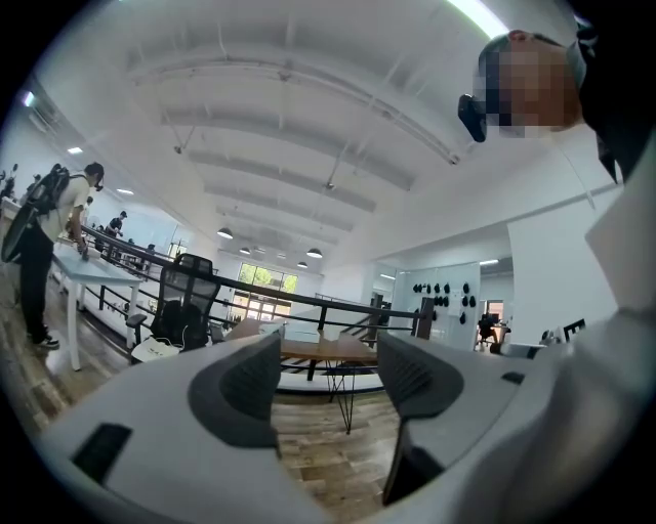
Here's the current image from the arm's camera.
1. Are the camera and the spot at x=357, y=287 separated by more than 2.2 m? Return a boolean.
True
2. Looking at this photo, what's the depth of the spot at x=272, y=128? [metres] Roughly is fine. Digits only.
2.2
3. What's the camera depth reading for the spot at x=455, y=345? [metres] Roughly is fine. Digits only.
2.8
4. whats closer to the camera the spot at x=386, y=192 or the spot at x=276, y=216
spot at x=386, y=192
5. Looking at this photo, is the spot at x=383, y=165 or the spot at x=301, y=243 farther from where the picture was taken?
spot at x=301, y=243
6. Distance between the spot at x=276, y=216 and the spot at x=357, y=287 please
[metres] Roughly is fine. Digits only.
4.0
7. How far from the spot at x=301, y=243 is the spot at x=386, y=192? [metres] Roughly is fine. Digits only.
4.4
